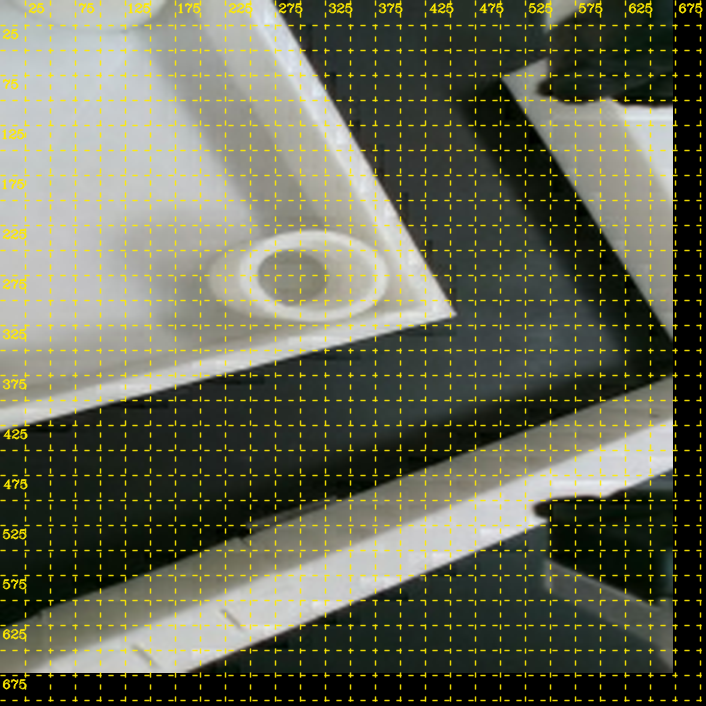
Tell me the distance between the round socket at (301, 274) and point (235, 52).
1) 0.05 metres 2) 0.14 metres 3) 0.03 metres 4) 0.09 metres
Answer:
4) 0.09 metres
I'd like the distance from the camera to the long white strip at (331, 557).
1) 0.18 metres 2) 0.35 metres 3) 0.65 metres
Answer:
1) 0.18 metres
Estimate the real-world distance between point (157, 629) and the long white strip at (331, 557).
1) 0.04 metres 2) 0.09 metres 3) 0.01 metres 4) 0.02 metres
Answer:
1) 0.04 metres
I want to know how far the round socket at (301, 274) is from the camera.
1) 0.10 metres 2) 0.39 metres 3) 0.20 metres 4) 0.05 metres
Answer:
3) 0.20 metres
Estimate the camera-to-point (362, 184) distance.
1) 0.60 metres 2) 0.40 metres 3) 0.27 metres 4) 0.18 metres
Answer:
4) 0.18 metres
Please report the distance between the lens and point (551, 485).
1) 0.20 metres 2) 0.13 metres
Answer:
1) 0.20 metres
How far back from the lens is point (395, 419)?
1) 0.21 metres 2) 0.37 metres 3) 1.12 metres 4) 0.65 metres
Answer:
1) 0.21 metres
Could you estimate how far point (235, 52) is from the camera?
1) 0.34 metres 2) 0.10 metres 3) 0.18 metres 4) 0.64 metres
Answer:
3) 0.18 metres
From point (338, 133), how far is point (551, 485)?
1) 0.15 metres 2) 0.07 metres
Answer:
1) 0.15 metres
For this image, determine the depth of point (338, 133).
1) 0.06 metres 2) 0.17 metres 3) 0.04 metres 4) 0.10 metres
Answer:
2) 0.17 metres
